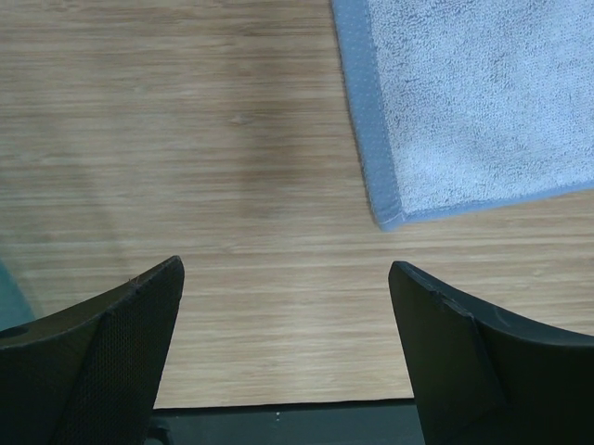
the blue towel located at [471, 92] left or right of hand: right
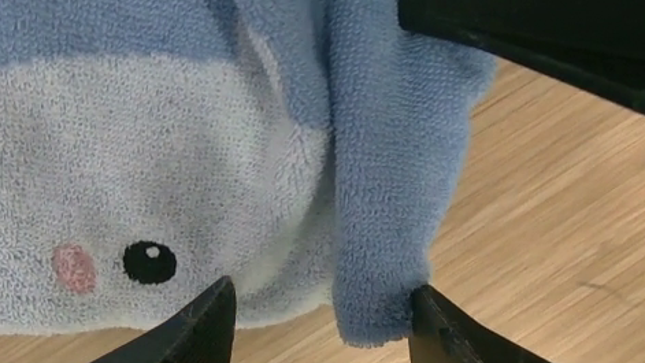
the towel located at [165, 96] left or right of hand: left
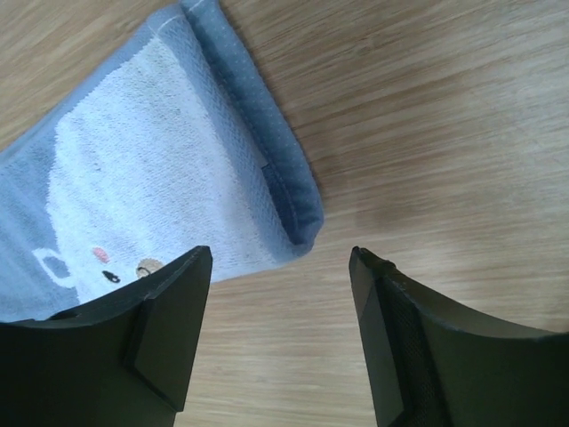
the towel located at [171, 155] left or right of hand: left
